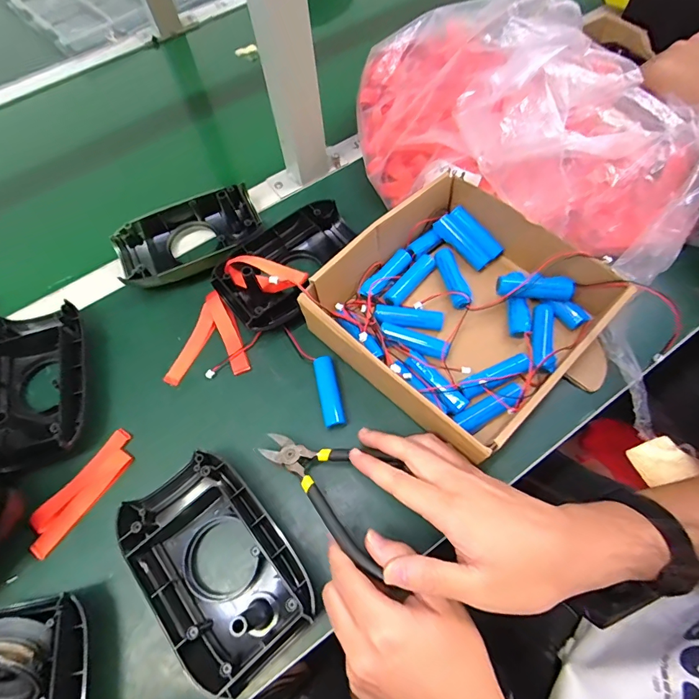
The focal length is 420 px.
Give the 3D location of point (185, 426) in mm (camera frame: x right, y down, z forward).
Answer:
(-151, 72, 385)

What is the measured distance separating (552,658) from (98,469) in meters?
0.44

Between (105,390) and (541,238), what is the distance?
1.457ft

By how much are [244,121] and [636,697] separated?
39.09 inches

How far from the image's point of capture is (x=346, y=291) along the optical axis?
42.6 cm

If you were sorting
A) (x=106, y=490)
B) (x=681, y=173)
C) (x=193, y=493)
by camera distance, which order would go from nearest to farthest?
1. (x=193, y=493)
2. (x=106, y=490)
3. (x=681, y=173)

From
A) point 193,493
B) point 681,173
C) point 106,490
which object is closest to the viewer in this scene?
point 193,493

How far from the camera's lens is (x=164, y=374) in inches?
16.20

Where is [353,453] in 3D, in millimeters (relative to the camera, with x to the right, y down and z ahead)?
(3, 82, 329)

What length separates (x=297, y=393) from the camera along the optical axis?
39.2 centimetres

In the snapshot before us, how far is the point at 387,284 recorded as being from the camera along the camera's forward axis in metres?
0.42

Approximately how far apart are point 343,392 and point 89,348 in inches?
10.65

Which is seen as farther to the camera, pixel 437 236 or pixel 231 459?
pixel 437 236

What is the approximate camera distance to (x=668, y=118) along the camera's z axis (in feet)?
1.27

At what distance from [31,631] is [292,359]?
27.4 cm

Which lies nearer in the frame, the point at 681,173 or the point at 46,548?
the point at 46,548

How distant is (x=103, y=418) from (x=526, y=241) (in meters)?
0.44

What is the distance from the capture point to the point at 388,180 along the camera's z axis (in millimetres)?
465

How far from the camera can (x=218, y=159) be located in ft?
3.03

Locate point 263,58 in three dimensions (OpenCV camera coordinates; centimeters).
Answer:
(-8.4, -28.3, 40.5)

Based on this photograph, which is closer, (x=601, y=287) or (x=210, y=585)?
(x=210, y=585)

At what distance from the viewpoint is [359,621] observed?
26.4 cm

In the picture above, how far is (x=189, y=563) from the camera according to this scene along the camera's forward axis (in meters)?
0.33
